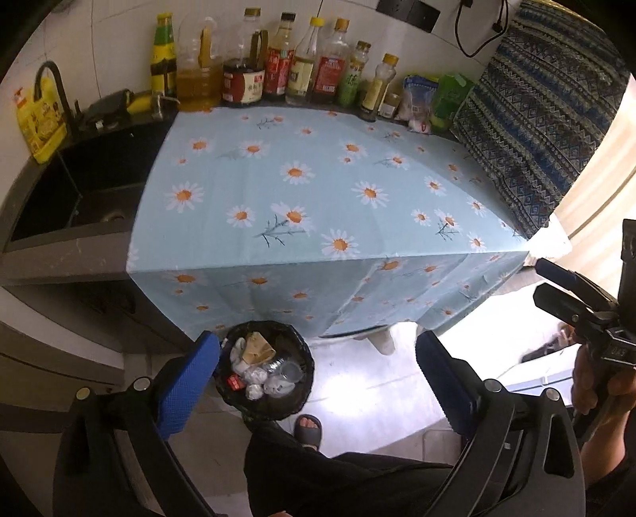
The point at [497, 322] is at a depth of 143cm.
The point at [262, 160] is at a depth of 39cm.
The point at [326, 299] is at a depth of 46cm.
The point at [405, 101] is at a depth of 56cm.
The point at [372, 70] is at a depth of 49cm.
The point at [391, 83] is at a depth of 55cm.
